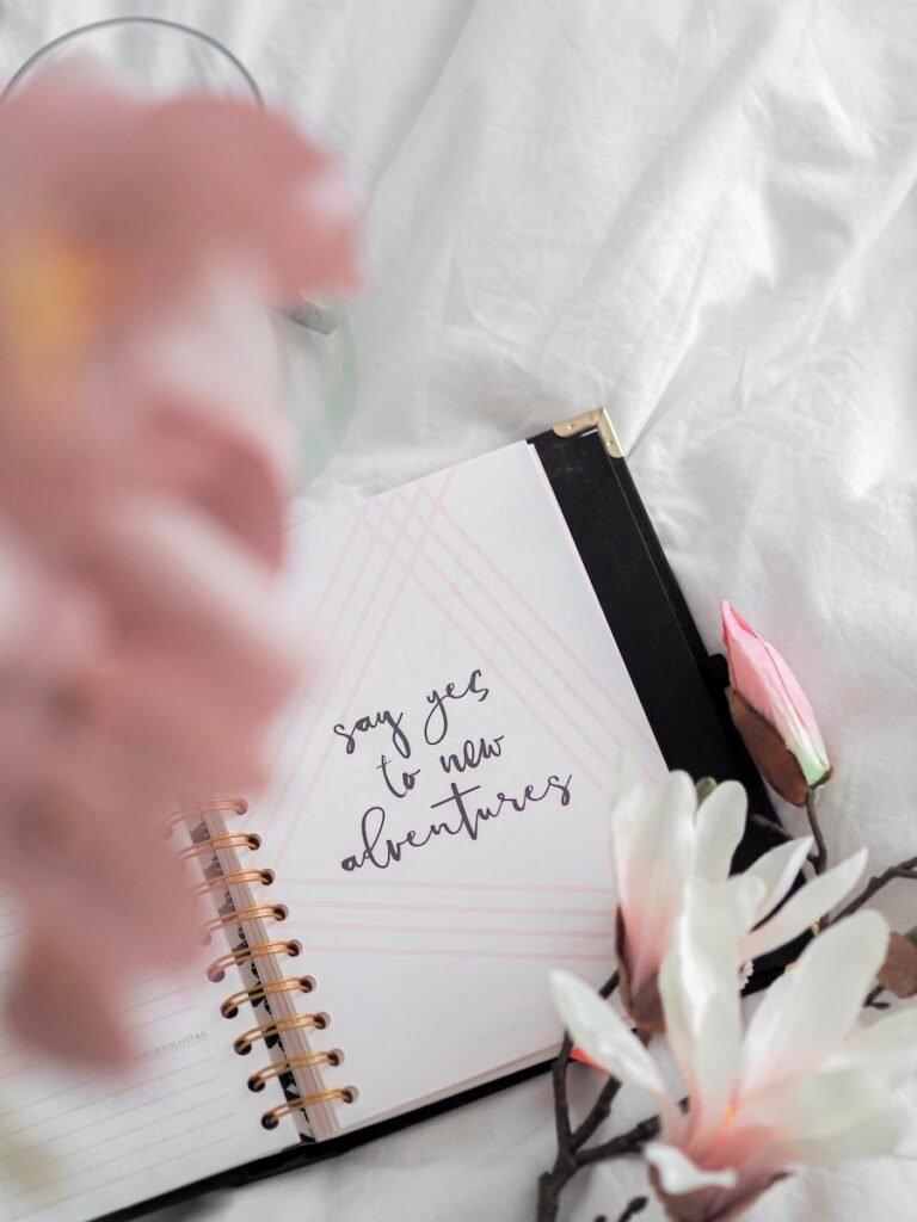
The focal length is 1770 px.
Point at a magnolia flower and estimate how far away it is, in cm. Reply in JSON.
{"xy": [702, 853], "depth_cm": 41.4}
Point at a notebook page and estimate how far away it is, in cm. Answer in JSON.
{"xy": [447, 781], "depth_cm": 53.1}
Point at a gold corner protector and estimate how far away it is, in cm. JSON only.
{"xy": [594, 423], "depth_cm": 56.7}
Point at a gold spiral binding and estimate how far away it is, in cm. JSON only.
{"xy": [254, 955], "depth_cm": 51.7}
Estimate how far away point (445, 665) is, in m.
0.544
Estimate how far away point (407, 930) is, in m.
0.516
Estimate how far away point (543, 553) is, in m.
0.552
